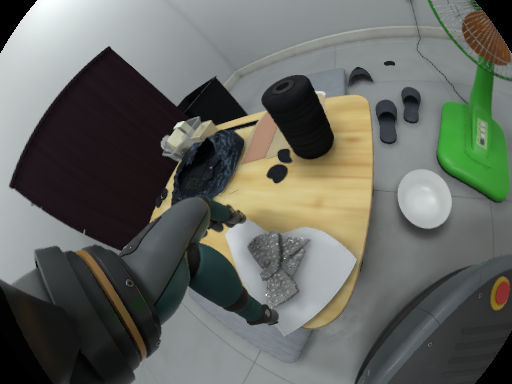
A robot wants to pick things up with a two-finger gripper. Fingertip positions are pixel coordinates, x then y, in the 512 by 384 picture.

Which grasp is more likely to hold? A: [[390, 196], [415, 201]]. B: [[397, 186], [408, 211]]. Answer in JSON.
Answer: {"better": "A", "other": "slips"}

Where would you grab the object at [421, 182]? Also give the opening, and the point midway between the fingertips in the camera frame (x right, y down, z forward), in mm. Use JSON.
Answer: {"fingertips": [[390, 191], [417, 196]], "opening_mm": 82, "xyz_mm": [397, 5, 353]}

